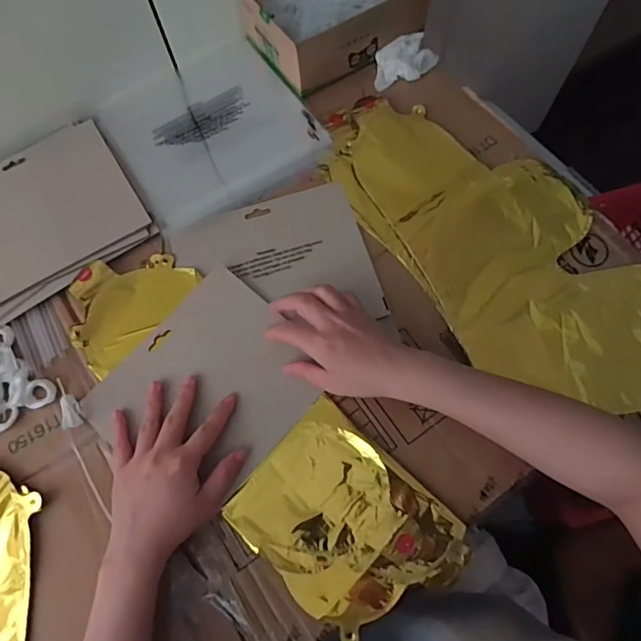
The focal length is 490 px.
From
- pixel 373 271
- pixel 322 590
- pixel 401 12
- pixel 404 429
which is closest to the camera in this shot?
pixel 322 590

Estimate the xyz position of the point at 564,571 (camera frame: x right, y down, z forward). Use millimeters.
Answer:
(386, 397, 779)

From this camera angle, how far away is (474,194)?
51.9cm

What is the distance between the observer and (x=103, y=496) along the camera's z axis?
0.44 m

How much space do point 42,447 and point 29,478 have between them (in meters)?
0.03

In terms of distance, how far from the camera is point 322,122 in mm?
565

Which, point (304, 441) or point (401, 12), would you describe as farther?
point (401, 12)

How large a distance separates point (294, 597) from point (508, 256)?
37.4cm

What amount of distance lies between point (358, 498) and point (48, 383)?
0.31 meters

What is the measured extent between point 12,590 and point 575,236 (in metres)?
0.62

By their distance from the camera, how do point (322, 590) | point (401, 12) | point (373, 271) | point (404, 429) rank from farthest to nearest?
point (401, 12) > point (373, 271) > point (404, 429) > point (322, 590)

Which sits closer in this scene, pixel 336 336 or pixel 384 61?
pixel 336 336

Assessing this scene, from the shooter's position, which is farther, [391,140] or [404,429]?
[391,140]

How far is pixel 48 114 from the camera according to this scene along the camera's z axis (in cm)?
56.7

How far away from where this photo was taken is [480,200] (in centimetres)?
51.6

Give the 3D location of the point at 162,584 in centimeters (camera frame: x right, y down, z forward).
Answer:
(-13.7, 23.0, 42.9)

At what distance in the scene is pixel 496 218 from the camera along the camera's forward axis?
509 mm

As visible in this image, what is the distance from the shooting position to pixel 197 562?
0.42m

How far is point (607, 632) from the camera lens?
0.73 m

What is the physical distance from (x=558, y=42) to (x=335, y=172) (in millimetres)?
1118

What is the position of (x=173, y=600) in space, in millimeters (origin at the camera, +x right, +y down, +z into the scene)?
(-125, 239, 421)

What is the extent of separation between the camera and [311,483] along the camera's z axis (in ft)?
1.42

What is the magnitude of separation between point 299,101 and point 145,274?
0.893ft
